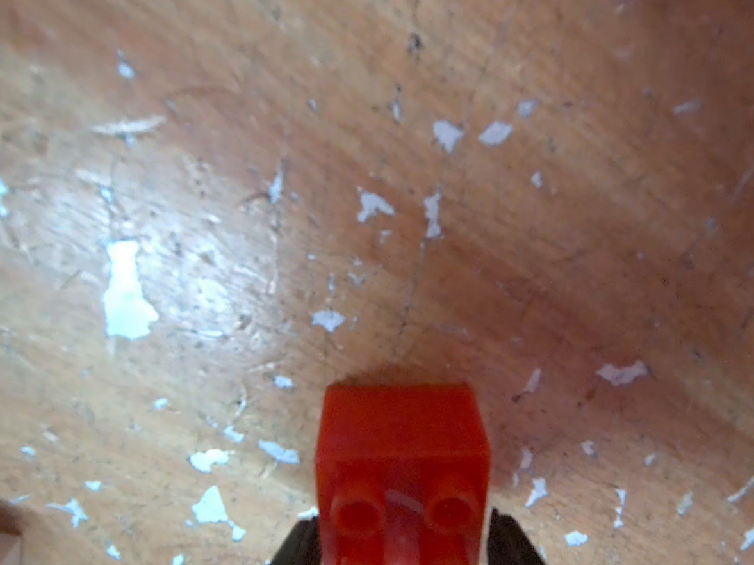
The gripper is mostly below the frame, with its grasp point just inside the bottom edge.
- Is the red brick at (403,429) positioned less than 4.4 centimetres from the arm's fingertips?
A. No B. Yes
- B
